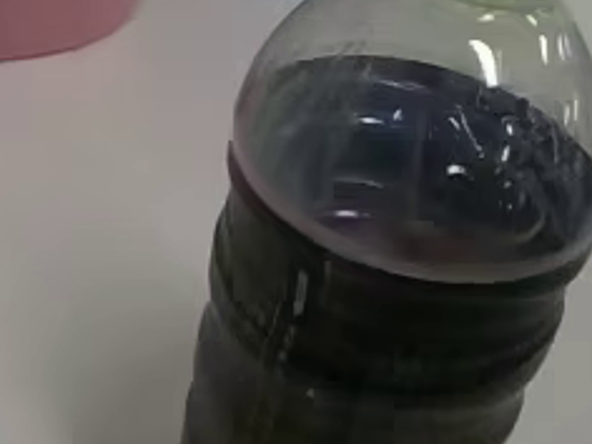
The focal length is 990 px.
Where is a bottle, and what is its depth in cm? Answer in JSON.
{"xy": [397, 279], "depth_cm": 15.4}
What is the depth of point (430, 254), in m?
0.153
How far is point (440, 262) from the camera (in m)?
0.153
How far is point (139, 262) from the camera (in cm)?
32.0
